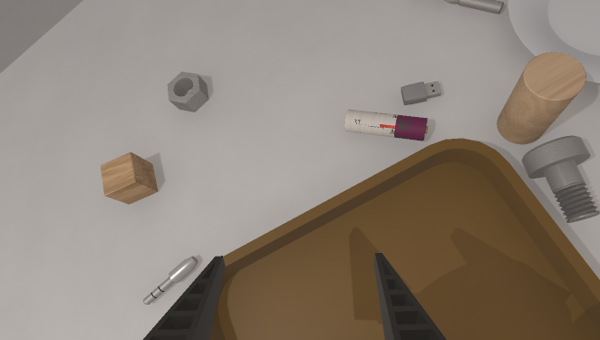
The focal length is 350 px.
### Tell me the distance from the camera to the nut at x=185, y=86. In cm, please. Return JSON.
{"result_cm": 35.7}

### What's the z-distance of point x=295, y=289 from the camera? In cm, please. Return JSON.
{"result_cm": 26.1}

### Camera-to-point x=295, y=167 range? In cm, please. Return JSON.
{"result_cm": 30.1}

### Report the depth value at the bolt at x=562, y=174. In cm, please. Return JSON.
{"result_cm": 21.5}

### The cylinder at x=540, y=96 — depth? In cm, please. Return JSON.
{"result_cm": 20.1}

### Which is more close to camera, the block at x=128, y=178 or point x=432, y=262? Return JSON.
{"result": "point x=432, y=262"}

